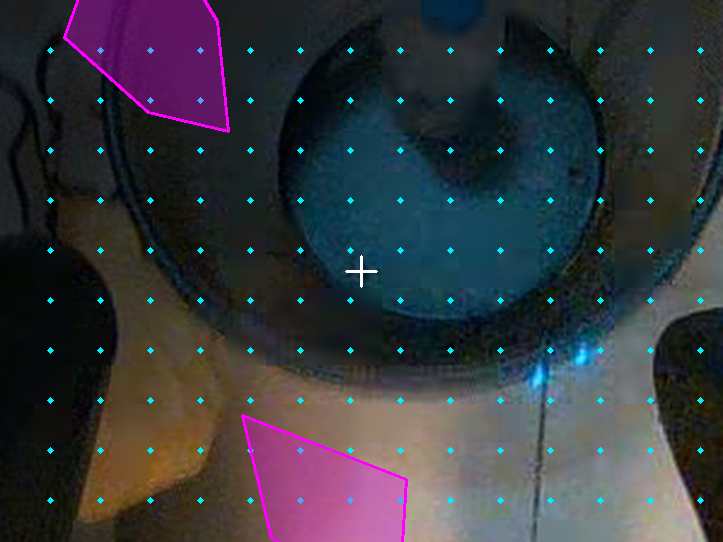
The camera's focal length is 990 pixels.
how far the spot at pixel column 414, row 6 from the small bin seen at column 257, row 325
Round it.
about 15 cm
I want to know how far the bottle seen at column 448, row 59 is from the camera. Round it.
about 45 cm
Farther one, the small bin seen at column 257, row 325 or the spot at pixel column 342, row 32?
the spot at pixel column 342, row 32
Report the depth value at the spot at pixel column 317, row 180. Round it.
about 61 cm
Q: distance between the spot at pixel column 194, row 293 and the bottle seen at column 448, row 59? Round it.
about 16 cm
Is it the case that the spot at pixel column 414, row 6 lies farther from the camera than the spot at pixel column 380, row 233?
no
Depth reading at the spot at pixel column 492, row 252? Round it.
about 59 cm
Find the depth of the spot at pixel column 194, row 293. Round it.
about 38 cm
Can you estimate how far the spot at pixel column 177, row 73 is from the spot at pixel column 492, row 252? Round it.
about 23 cm
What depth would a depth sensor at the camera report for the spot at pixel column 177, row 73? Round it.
about 45 cm
